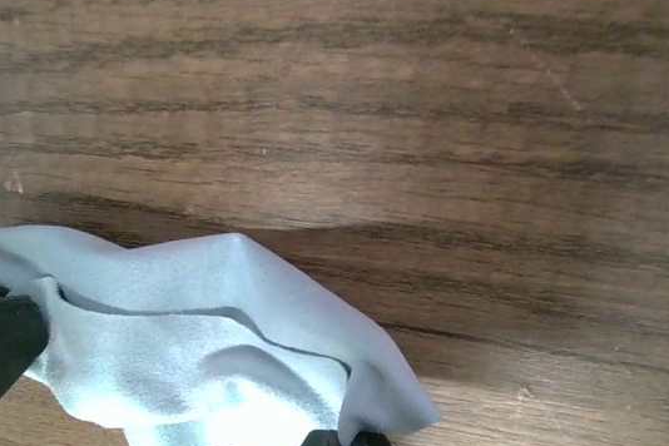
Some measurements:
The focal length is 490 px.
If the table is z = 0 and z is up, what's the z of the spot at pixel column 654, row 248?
roughly 0.0 centimetres
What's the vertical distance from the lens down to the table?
roughly 10.0 centimetres
